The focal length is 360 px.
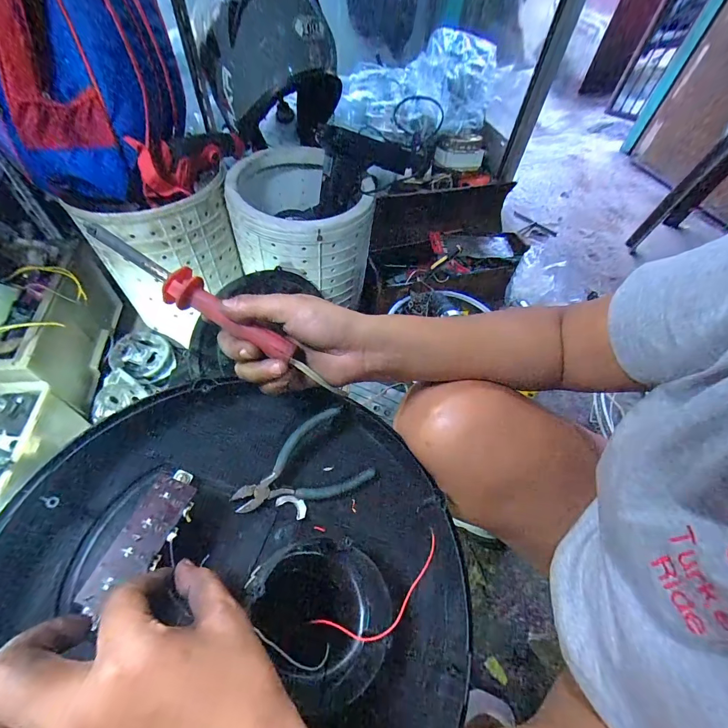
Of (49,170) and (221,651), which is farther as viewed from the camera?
(49,170)

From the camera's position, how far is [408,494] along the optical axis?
1.051 ft

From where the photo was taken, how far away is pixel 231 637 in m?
0.18

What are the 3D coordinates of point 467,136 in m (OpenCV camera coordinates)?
(0.275, -0.604, 0.943)

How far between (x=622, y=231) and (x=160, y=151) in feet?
4.79

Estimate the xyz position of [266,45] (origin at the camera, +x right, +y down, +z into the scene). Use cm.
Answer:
(-18.1, -58.8, 65.7)

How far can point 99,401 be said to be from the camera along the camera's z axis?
665 millimetres

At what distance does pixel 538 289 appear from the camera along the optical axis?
897 millimetres

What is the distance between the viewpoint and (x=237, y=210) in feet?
2.03

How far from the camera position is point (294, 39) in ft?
1.97

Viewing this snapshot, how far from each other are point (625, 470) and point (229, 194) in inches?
26.62

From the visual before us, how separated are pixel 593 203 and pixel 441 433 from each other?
1.54 meters

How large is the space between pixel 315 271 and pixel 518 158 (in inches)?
28.27

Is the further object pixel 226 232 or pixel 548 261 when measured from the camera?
pixel 548 261

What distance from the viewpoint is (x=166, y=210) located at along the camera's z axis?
22.34 inches

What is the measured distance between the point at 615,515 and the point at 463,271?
78.7cm

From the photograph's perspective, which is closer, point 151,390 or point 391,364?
point 391,364

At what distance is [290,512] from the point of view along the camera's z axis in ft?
0.98

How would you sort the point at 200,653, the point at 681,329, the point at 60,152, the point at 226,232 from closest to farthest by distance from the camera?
the point at 200,653 → the point at 681,329 → the point at 60,152 → the point at 226,232

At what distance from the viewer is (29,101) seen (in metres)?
0.46

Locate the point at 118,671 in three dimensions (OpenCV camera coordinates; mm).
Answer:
(-103, 129, 149)

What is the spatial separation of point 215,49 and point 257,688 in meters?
0.88

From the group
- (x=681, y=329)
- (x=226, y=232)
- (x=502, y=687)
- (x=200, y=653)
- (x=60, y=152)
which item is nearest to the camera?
(x=200, y=653)
